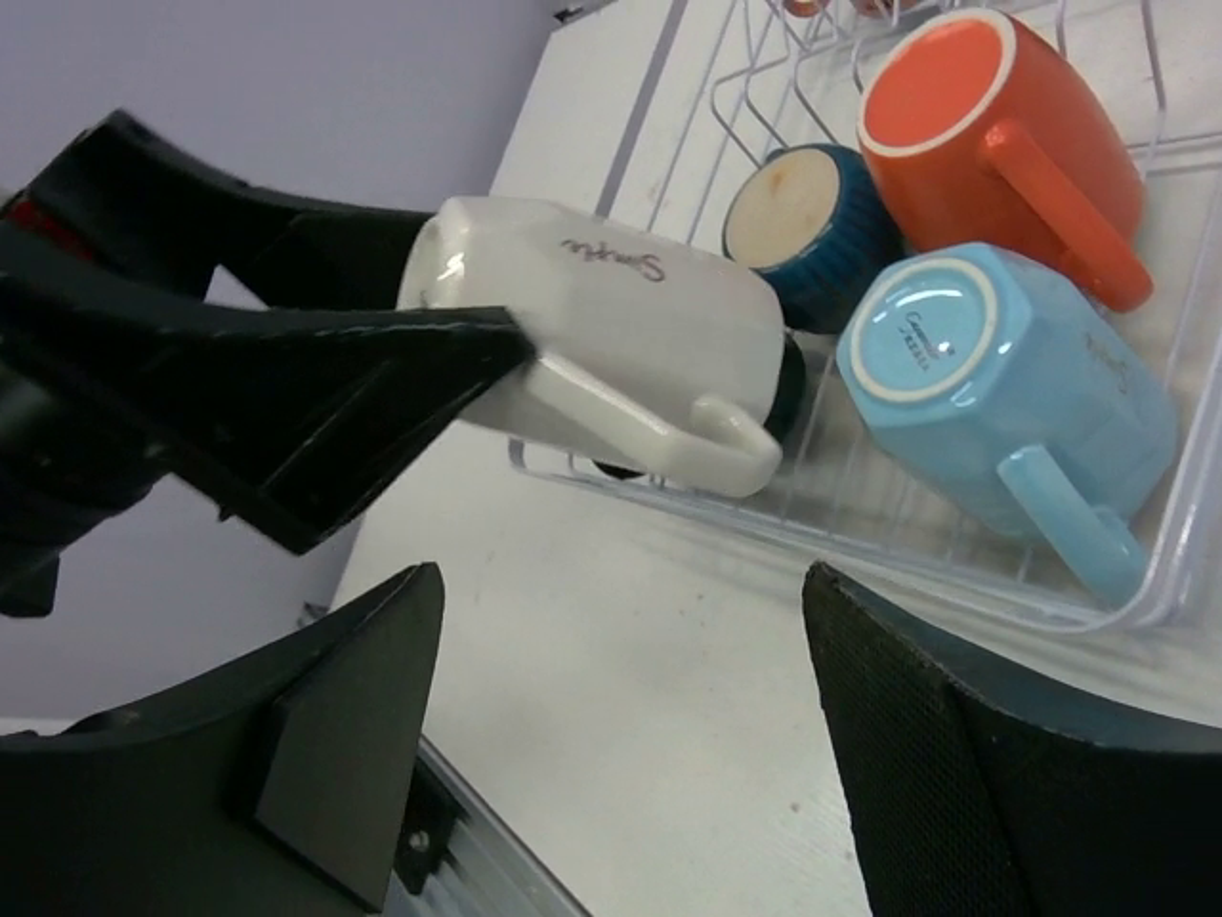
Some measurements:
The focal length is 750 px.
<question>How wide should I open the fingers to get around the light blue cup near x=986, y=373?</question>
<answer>2.8 inches.</answer>
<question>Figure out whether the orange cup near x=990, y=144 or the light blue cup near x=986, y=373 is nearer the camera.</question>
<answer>The light blue cup.</answer>
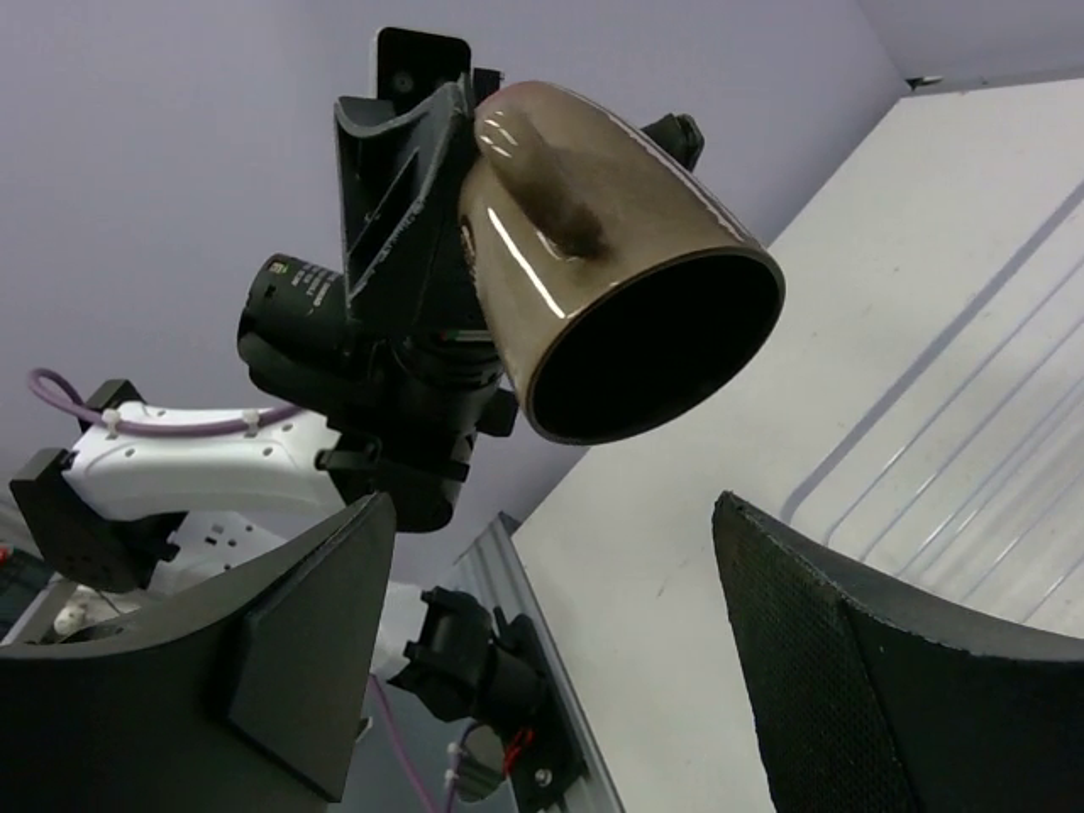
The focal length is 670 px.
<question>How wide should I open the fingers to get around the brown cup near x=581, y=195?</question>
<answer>2.2 inches.</answer>
